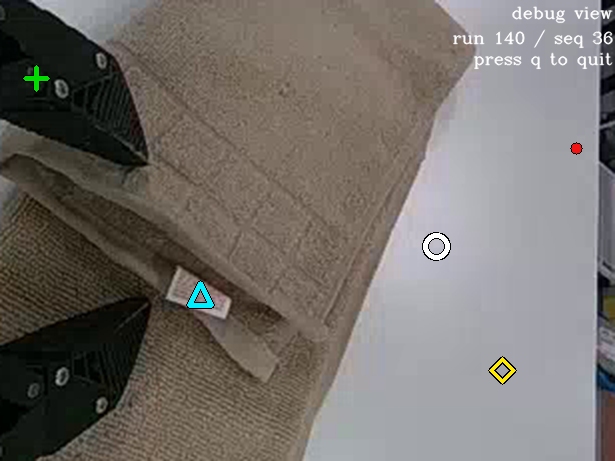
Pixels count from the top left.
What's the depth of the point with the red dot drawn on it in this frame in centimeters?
about 43.3 centimetres

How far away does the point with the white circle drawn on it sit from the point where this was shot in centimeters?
about 30.5 centimetres

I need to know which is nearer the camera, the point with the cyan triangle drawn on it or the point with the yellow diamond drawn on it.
the point with the cyan triangle drawn on it

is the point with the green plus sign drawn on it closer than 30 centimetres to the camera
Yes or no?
yes

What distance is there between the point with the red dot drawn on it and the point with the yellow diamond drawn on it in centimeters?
about 25.6 centimetres

